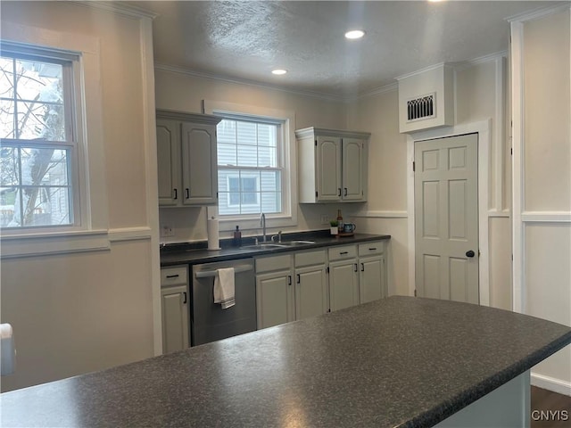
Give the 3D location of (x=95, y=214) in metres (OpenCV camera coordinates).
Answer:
(-1.20, 0.00, 2.46)

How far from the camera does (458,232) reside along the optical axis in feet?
12.8

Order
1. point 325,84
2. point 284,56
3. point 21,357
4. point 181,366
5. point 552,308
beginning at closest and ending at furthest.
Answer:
point 181,366
point 21,357
point 552,308
point 284,56
point 325,84

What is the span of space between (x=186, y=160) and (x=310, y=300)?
5.84 feet

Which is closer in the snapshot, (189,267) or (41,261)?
(41,261)

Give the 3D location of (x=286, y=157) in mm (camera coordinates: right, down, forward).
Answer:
(15, -656, 4523)

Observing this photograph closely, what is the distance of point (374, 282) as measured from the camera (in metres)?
4.46

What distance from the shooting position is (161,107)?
11.8 feet

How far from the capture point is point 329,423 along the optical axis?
80cm

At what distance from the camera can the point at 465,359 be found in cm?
110

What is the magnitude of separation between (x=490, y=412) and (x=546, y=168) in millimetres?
2142

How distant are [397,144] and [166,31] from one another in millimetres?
2755

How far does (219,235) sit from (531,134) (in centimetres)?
282

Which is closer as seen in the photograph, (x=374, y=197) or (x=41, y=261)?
(x=41, y=261)

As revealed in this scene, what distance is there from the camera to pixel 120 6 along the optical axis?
2498 millimetres

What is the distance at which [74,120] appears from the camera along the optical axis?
7.98ft

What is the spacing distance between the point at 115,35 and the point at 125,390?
2.33m

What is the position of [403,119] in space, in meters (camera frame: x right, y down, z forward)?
(1.28, -1.02, 4.21)

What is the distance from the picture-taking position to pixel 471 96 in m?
3.78

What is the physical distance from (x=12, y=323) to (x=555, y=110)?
3.68m

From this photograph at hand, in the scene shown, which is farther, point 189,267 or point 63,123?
point 189,267

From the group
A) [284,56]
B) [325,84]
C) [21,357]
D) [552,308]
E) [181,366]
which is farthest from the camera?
[325,84]

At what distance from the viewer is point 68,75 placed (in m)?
2.44
